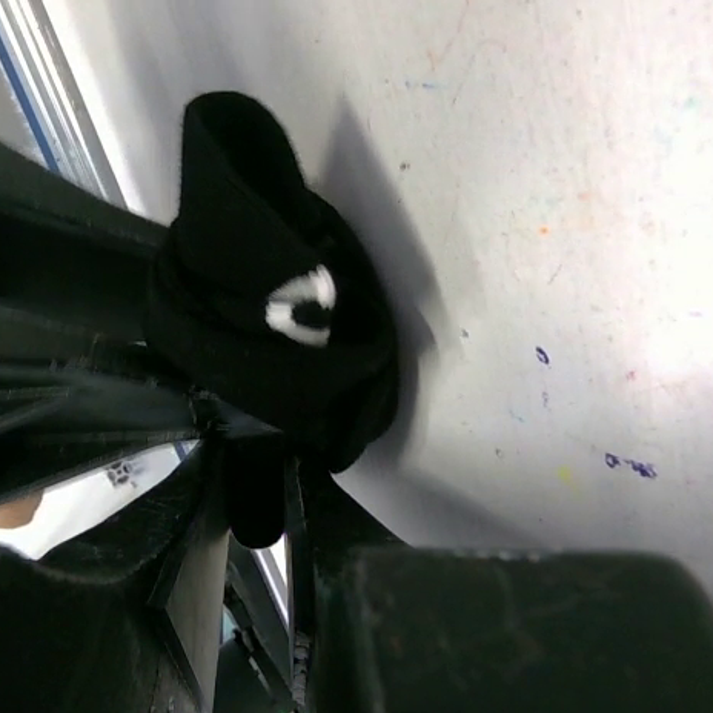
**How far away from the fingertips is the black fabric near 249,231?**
Approximately 73 millimeters.

